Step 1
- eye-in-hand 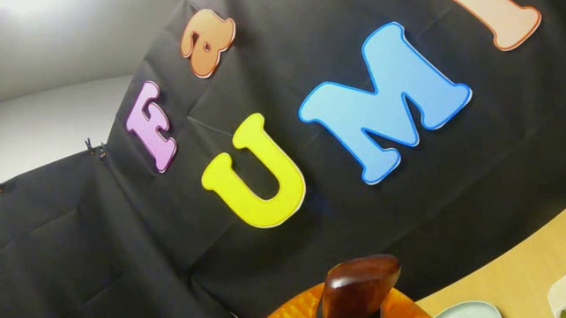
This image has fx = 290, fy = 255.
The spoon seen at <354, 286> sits 8.0 centimeters from the camera.
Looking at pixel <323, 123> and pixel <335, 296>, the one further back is pixel <323, 123>.
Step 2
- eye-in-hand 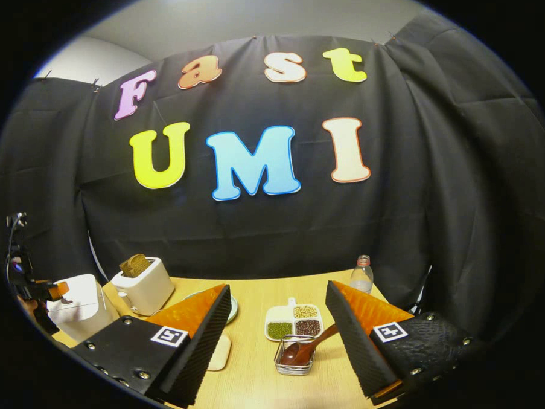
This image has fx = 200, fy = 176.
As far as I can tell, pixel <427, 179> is 63.0 centimeters from the camera.
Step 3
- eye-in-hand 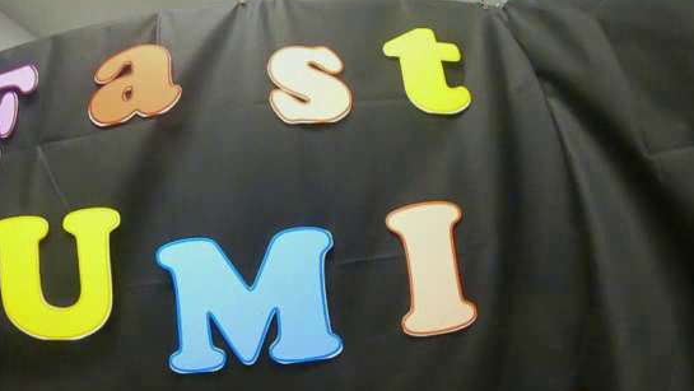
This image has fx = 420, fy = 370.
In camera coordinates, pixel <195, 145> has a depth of 84.9 centimeters.
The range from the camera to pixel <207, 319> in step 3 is 74.9 centimeters.
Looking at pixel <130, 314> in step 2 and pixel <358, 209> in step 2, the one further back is pixel <358, 209> in step 2.
